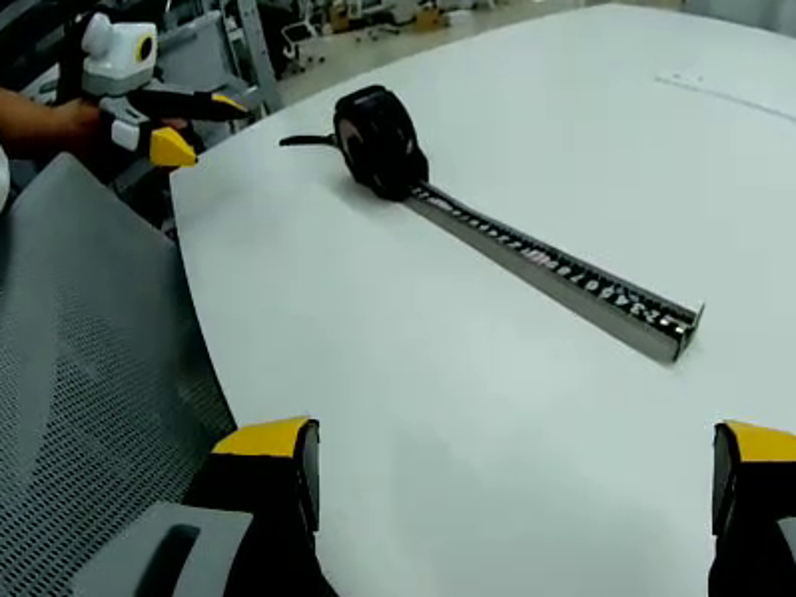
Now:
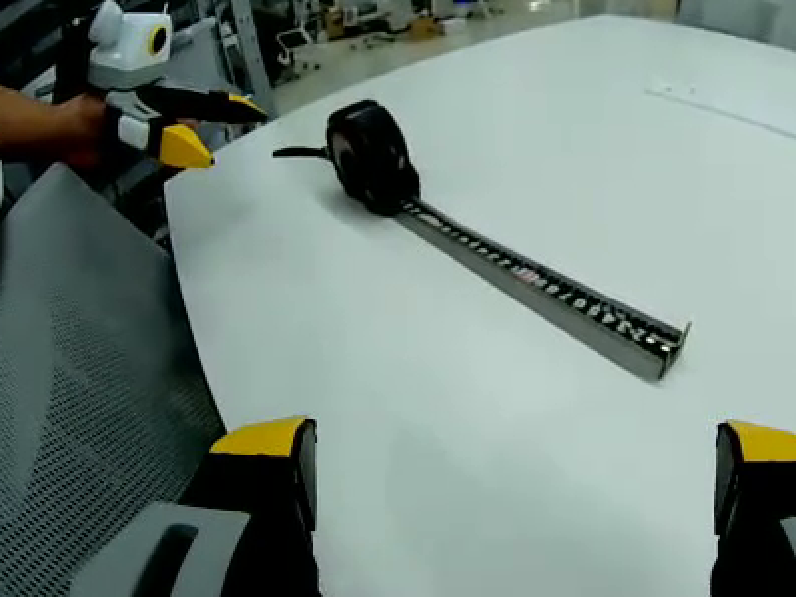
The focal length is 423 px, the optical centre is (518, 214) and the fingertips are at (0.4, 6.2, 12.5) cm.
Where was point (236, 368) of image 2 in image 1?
[243, 358]
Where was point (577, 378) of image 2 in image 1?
[588, 364]
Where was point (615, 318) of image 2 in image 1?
[628, 300]
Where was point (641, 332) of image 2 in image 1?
[654, 313]
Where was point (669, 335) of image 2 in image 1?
[682, 316]
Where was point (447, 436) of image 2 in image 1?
[456, 424]
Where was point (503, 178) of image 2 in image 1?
[513, 163]
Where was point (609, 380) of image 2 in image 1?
[621, 364]
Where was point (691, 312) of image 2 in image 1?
[702, 294]
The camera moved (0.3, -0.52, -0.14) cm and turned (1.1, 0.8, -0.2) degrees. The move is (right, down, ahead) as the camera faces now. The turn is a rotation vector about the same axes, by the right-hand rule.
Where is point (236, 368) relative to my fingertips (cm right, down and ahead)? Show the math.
Same point in image 1: (243, 358)
Lens distortion: too large to triangulate
Estimated depth ≈ 20.9 cm
Right of the camera ≈ -17.6 cm
Down from the camera ≈ 9.6 cm
From the fingertips = (right, down, depth) − fingertips = (-17.6, 9.6, 20.9) − (0.4, 6.2, 12.5) = (-18.0, 3.4, 8.4) cm
Between the fingers? no
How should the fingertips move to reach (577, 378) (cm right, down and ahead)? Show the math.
Same point in image 1: (588, 364)
Lens distortion: small
Without the rotation = (588, 364) rotated by (-1.1, -0.8, 0.2) degrees = (582, 373)
Disparity in x = 582 − 577 = 5 px, too small to triangulate
Estimated depth ≈ 20.0 cm
Right of the camera ≈ 3.0 cm
Down from the camera ≈ 8.2 cm
From the fingertips = (right, down, depth) − fingertips = (3.0, 8.2, 20.0) − (0.4, 6.2, 12.5) = (2.6, 2.0, 7.5) cm
Between the fingers? no
